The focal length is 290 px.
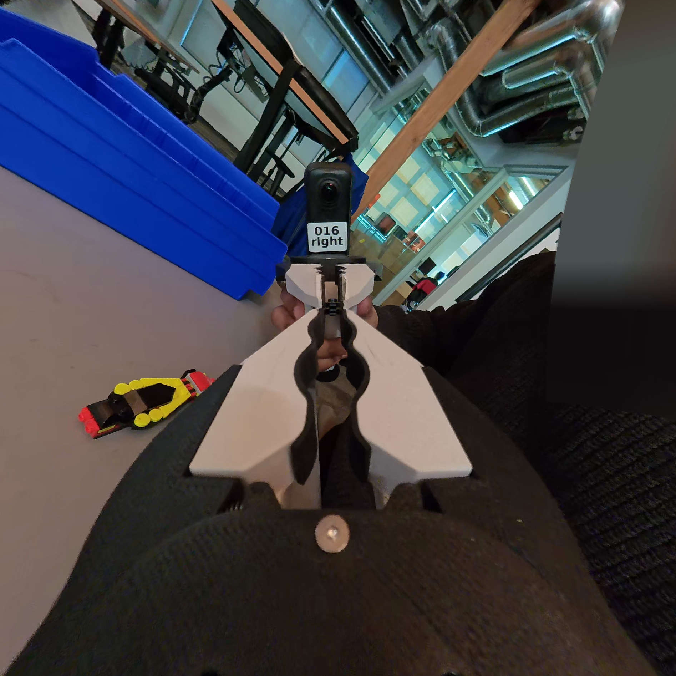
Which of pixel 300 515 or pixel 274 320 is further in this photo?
pixel 274 320

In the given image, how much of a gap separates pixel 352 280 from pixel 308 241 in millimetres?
129

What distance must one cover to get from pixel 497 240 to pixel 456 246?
135.6 cm

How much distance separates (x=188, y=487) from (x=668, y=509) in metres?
0.214

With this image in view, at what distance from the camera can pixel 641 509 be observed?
5.78 inches

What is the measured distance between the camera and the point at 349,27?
4.627 metres

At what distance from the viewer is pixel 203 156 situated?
433 mm

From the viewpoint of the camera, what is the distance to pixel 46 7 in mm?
1873

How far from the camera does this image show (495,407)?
0.251m

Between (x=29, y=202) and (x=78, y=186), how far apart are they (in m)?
0.041

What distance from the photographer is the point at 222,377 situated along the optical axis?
0.090m

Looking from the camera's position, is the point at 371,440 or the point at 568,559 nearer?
the point at 568,559

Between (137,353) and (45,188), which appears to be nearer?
(137,353)

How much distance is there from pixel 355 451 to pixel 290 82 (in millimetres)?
1648

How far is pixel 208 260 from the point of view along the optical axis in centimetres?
33.6

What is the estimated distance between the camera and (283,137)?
7.341 ft

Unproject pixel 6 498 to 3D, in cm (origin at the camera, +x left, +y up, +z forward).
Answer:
(14.4, -6.9, 12.4)

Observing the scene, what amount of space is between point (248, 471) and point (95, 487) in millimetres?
141

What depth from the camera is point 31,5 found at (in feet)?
6.069

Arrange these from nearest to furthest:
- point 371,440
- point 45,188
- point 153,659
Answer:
point 153,659 < point 371,440 < point 45,188

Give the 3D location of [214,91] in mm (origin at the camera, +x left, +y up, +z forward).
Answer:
(2134, 4275, 4961)

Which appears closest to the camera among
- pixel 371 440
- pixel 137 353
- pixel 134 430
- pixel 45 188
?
pixel 371 440

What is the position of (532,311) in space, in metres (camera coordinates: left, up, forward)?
(-0.195, 0.027, 0.289)
